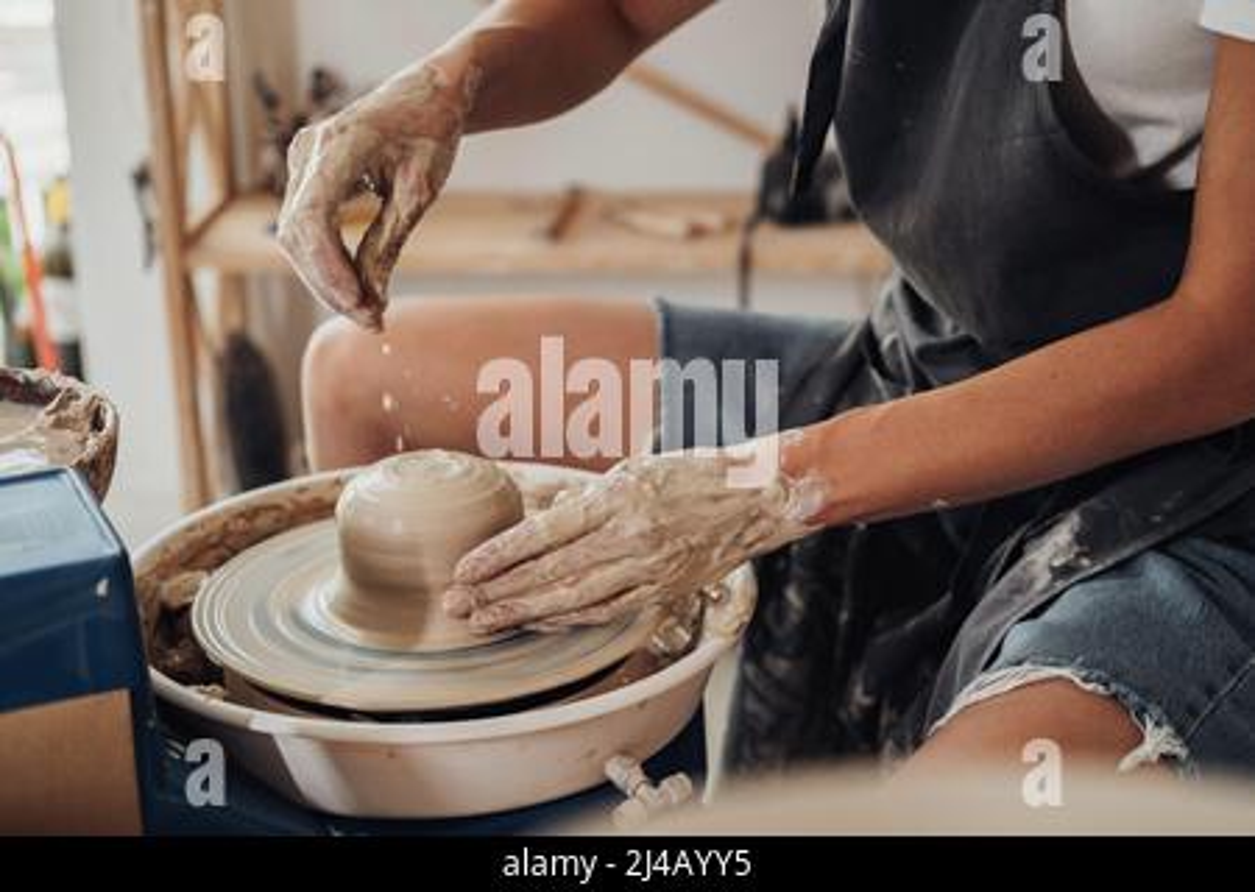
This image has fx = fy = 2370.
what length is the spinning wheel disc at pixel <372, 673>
approx. 1.0 feet
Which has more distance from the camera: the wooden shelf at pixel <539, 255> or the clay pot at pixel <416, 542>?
the wooden shelf
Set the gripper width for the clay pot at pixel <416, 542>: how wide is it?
approx. 0.4 feet
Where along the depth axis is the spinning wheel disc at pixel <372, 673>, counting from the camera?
approx. 5.1 feet
